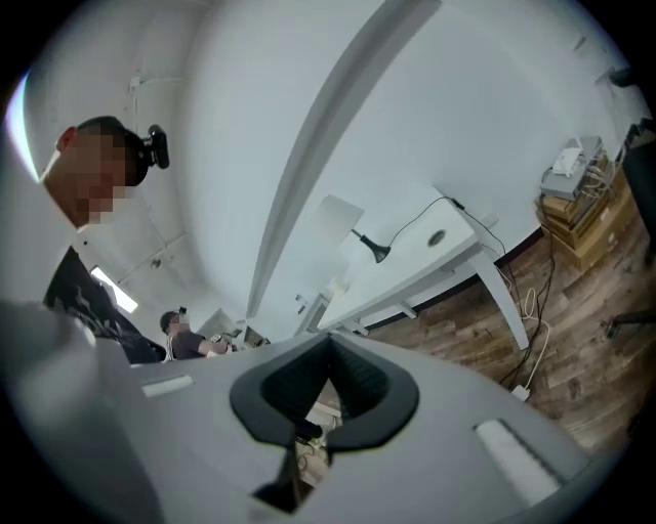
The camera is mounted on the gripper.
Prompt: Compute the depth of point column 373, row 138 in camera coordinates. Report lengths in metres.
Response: 0.668 m

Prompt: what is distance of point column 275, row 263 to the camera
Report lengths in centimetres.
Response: 160.4 cm

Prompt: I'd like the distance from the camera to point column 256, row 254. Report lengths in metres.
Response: 1.408 m

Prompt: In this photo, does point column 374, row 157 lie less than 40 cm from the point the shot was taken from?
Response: No

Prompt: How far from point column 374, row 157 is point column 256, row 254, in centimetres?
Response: 127.5 cm

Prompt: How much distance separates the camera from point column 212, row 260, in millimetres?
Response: 2017 mm

